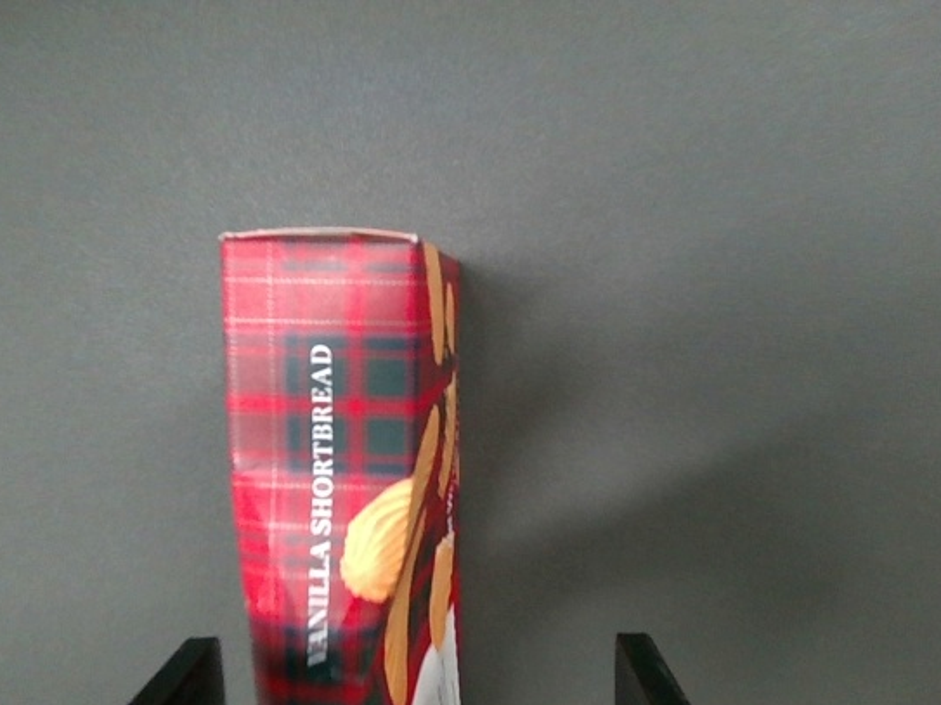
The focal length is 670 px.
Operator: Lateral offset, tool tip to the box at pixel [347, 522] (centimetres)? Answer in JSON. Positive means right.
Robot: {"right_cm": -1.1}
